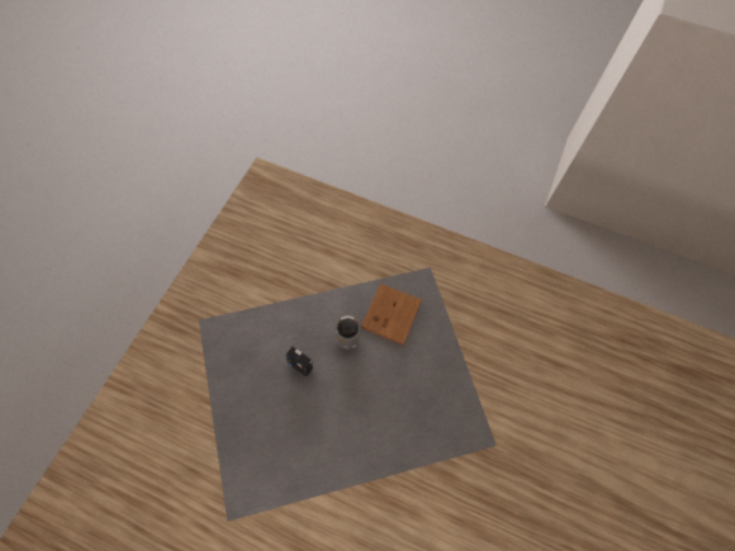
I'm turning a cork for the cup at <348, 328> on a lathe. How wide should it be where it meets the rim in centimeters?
4 centimeters
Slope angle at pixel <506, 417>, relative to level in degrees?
0 degrees
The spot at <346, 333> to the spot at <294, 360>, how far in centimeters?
12 centimeters
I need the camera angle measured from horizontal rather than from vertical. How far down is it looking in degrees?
63 degrees
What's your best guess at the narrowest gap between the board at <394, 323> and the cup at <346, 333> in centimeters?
1 centimeter
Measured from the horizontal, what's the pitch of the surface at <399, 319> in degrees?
0 degrees
